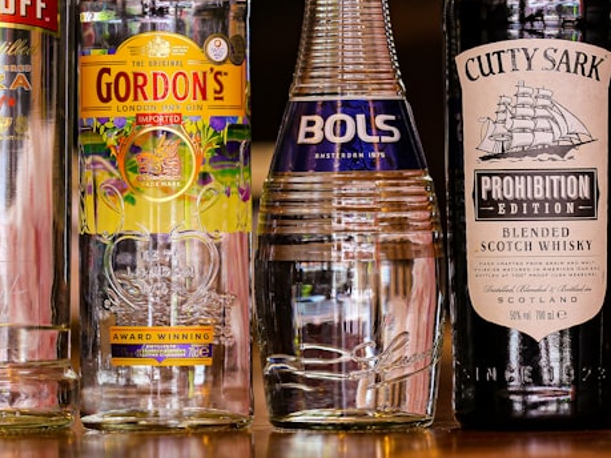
estimated depth of the white label at (535, 180): 1.4 m
depth to the dark glass bottle at (533, 144): 1.4 m
the point at (336, 0) camera range: 1.4 m
estimated depth of the point at (127, 297): 1.4 m
the point at (73, 15) z distance from camera: 1.4 m
depth to the point at (254, 300): 1.4 m
the point at (127, 297)–the dark glass bottle at (533, 144) distance: 0.2 m
